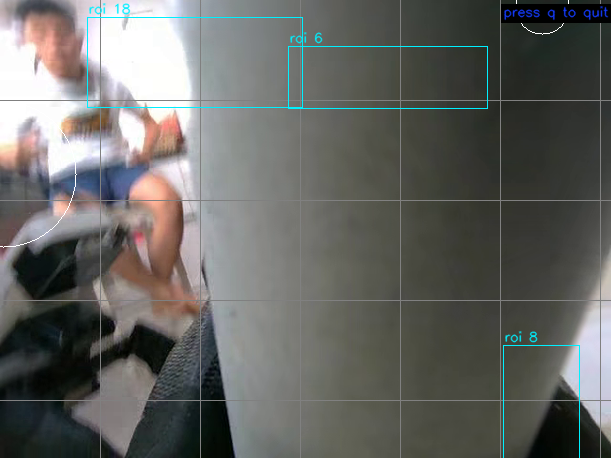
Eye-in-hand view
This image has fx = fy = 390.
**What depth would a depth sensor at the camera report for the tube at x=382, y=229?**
Approximately 0.042 meters

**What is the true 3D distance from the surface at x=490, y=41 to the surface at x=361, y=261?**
Approximately 0.025 meters

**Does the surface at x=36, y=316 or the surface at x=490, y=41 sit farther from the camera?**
The surface at x=36, y=316

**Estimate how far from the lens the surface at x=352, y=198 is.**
Approximately 0.041 meters

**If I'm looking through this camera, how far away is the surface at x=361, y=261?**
Approximately 0.044 meters

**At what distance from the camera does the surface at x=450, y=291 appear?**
Approximately 0.045 meters

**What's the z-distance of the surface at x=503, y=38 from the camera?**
Approximately 0.035 meters

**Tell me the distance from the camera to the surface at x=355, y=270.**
Approximately 0.044 meters

